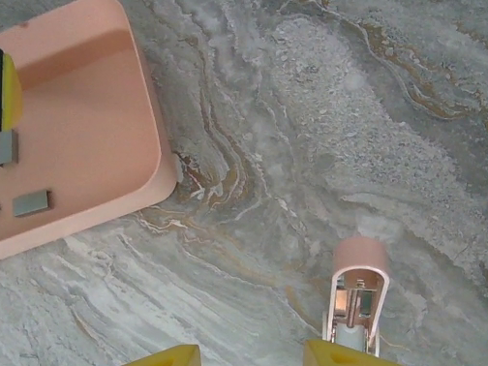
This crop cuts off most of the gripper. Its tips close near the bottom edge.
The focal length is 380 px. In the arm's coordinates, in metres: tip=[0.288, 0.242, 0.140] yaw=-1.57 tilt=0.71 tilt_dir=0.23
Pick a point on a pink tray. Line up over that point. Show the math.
Pink tray: at (95, 144)
Spot straight below the gripper: (294, 332)
Gap right in the image ≈ -0.127 m
Gap up in the image ≈ 0.123 m
Image right, in the arm's axes = (cos(yaw), sin(yaw)) = (cos(-1.57), sin(-1.57)) = (0.001, -1.000)
Image up, in the arm's axes = (-sin(yaw), cos(yaw)) = (1.000, 0.001)
Move = gap right · image right + gap up · image up = -0.127 · (0.001, -1.000) + 0.123 · (1.000, 0.001) = (0.123, 0.127) m
Target = tip + move = (0.288, 0.242) + (0.123, 0.127) = (0.411, 0.369) m
Distance to move = √(0.123² + 0.127²) = 0.177 m
Lined up to begin with (within 0.02 m)? 0.177 ≥ 0.02, so no
